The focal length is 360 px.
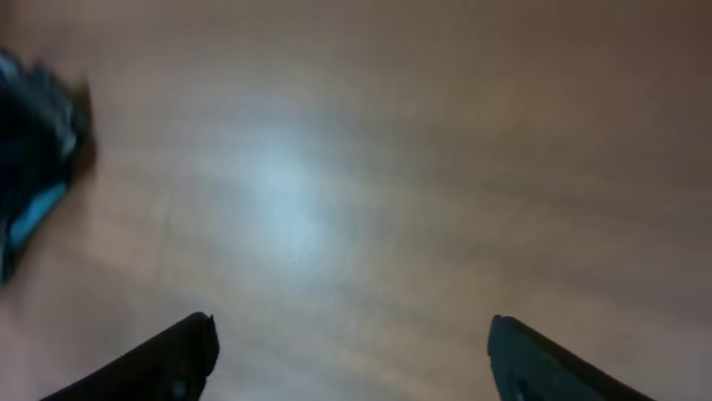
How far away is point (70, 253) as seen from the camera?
435 mm

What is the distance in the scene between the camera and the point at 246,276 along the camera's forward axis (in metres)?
0.330

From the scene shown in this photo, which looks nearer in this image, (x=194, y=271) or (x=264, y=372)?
(x=264, y=372)

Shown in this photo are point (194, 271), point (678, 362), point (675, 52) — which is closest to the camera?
point (678, 362)

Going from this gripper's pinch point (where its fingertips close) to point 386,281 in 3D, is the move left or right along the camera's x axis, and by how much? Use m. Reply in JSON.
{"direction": "right", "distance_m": 0.027}

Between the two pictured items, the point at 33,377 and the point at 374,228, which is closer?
the point at 374,228

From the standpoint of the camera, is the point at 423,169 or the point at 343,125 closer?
the point at 423,169

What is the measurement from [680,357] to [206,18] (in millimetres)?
527

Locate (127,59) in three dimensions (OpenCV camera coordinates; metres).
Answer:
(-0.300, -0.186, 0.476)

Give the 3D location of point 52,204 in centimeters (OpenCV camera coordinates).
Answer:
(-39.5, 0.7, 47.0)

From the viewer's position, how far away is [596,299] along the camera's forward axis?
0.746 ft

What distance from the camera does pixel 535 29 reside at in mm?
278

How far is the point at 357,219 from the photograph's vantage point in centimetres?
30.1

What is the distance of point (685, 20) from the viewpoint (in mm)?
240

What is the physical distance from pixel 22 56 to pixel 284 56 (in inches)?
20.87

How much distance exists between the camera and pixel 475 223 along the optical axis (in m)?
0.265

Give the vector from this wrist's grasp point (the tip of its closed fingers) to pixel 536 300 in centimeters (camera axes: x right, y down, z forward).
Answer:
(12.3, 3.3, 14.5)

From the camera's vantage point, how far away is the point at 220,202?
0.361 meters

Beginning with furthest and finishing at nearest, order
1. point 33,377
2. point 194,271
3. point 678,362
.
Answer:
point 33,377 → point 194,271 → point 678,362

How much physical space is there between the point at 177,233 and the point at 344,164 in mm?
196

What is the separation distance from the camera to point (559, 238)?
0.243 m

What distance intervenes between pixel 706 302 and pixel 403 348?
0.184 meters

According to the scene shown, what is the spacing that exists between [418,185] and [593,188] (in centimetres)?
11.9

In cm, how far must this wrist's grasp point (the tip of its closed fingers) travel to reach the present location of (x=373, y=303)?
19.3

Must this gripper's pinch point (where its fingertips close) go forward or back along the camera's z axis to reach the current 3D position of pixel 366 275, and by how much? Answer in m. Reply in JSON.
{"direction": "forward", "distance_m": 0.193}

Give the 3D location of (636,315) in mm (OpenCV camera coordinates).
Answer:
(173, 71, 218)

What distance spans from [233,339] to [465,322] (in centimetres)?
20.3
